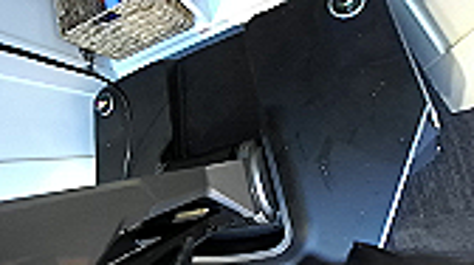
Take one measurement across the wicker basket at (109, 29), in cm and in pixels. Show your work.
Physical size ≈ 33.5 cm
Edges: (60, 29), (184, 29)
Size in the image = 184 - 60 = 124 px
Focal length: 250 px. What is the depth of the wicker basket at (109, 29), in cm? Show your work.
Distance from the camera = focal length * physical size / size in the image = 250 * 33.5 / 124 = 67.5 cm
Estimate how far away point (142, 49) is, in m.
0.771
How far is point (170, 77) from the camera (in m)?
0.540
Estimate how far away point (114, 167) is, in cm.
55.0
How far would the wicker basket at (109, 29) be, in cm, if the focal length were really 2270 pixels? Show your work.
Distance from the camera = focal length * physical size / size in the image = 2270 * 33.5 / 124 = 613.3 cm
